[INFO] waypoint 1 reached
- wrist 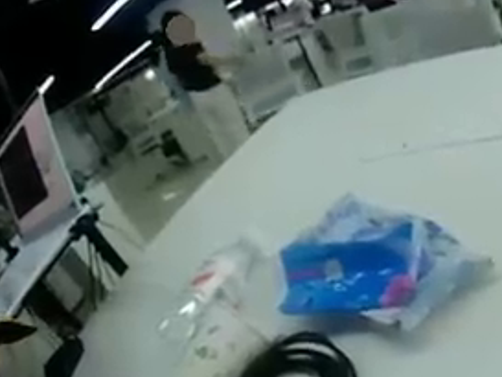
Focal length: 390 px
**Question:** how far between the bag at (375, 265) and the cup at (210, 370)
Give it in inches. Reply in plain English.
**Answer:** A straight line from the bag at (375, 265) to the cup at (210, 370) would be 6.7in long.

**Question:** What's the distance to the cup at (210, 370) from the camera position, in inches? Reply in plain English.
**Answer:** The range from the camera to the cup at (210, 370) is 11.6in.

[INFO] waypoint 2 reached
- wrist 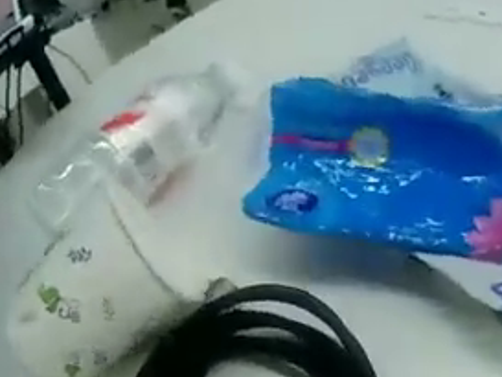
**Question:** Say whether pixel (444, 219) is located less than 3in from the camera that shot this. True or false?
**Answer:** False.

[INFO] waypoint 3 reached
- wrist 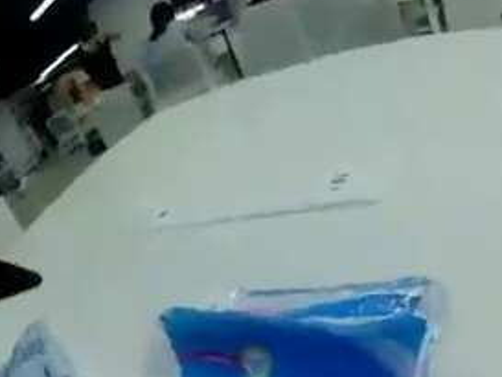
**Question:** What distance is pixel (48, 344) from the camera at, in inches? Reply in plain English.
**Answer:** The camera sees pixel (48, 344) at a depth of 10.7in.

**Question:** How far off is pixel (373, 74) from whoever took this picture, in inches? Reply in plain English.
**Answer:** Seen from the camera, pixel (373, 74) lies at a depth of 21.8in.

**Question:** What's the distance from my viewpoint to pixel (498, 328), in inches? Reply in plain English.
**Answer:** Along the camera's viewing axis, pixel (498, 328) is 5.4in out.

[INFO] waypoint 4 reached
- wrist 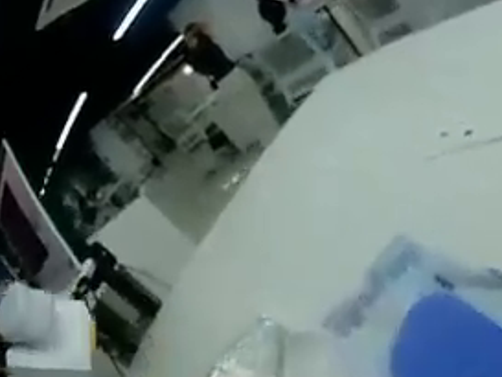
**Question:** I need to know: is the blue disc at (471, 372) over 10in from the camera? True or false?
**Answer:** False.

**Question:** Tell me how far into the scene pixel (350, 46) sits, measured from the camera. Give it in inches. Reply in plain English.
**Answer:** Looking through the camera, pixel (350, 46) is about 132.9in away.

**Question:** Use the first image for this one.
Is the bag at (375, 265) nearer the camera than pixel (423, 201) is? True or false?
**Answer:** True.

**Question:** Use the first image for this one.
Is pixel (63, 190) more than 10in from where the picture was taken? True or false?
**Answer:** True.

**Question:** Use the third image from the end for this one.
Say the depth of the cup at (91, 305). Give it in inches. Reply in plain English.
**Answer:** The depth of the cup at (91, 305) is 5.1in.

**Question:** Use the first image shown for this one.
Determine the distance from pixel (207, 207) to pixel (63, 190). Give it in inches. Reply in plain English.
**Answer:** The Euclidean distance from pixel (207, 207) to pixel (63, 190) measures 11.5in.

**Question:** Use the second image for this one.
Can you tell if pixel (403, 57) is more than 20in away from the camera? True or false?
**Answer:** False.

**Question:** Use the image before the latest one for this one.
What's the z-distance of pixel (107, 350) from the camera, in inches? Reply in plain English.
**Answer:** In camera coordinates, pixel (107, 350) has a depth of 10.1in.

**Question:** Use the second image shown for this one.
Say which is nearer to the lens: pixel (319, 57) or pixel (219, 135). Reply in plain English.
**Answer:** Comparing pixel (319, 57) with pixel (219, 135), the nearer to the camera is pixel (219, 135).

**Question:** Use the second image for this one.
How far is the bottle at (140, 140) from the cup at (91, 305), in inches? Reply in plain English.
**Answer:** The 3D distance between the bottle at (140, 140) and the cup at (91, 305) comes to 4.5in.

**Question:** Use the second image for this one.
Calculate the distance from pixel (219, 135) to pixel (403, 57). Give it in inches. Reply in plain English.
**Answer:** Taking depth into account, pixel (219, 135) and pixel (403, 57) are 5.5in apart.

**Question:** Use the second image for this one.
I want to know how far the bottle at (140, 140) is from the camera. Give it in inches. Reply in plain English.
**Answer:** The picture puts the bottle at (140, 140) at a depth of 8.8in.

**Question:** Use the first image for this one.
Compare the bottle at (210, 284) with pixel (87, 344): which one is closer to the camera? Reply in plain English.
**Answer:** Looking at the bottle at (210, 284) and pixel (87, 344), the camera sits closer to the bottle at (210, 284).

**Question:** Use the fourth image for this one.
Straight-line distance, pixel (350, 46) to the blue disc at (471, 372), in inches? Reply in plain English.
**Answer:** The segment joining pixel (350, 46) and the blue disc at (471, 372) has a length of 141.3in.

